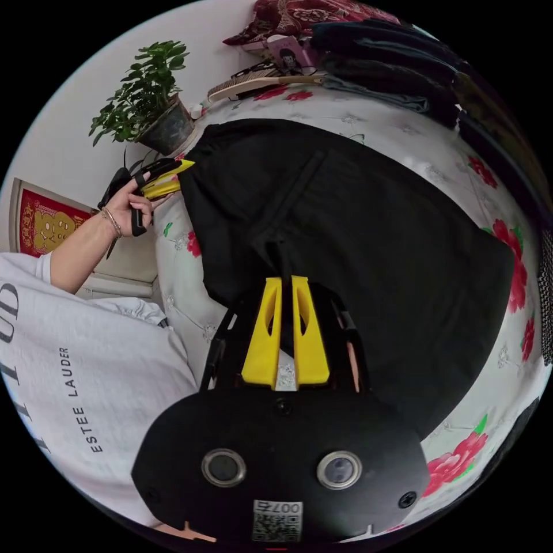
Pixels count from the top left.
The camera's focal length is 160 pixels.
The surface at (166,299) is at a depth of 26 centimetres.
Seen from the camera, the surface at (309,371) lies at a depth of 6 centimetres.
From the surface at (174,305) to the surface at (247,358) it is 24 centimetres.
Comparing the surface at (258,198) and the surface at (180,317), the more distant object is the surface at (180,317).
Seen from the camera, the surface at (246,364) lies at a depth of 6 centimetres.
In the depth comparison of the surface at (174,305) and the surface at (247,358), the closer one is the surface at (247,358).
